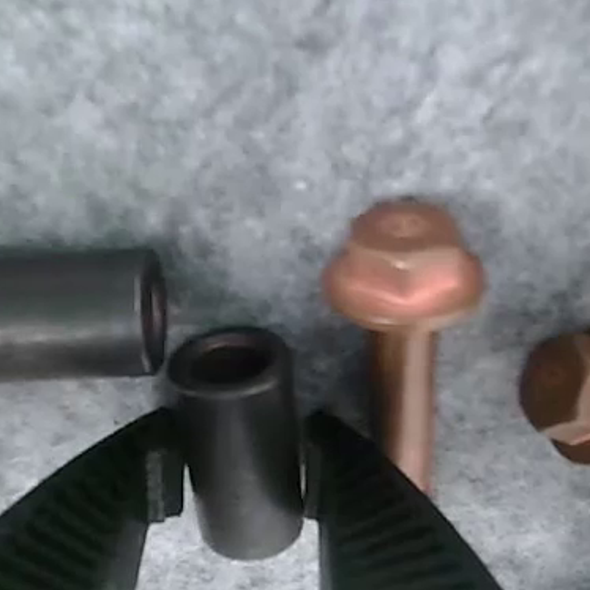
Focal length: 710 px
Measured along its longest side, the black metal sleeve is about 3.5cm.
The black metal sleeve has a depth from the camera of 9.4cm.
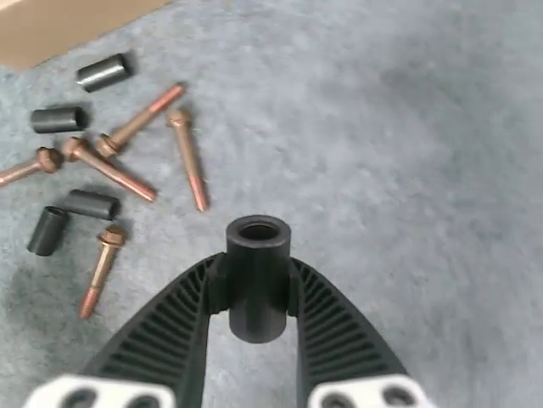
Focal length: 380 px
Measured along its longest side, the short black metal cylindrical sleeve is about 4.4cm.
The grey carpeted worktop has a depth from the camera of 26.8cm.
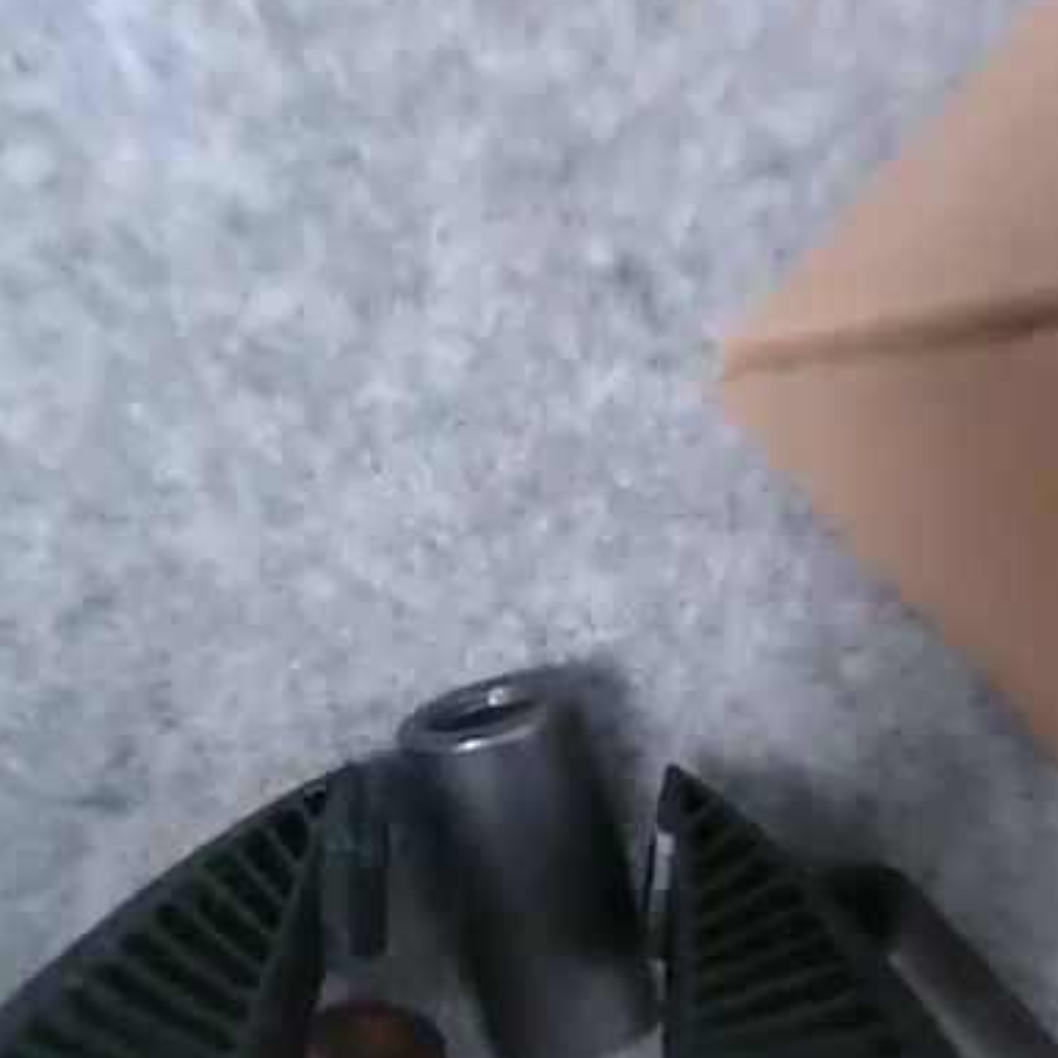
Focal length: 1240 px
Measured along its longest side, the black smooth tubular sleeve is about 3.7cm.
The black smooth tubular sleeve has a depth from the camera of 11.3cm.
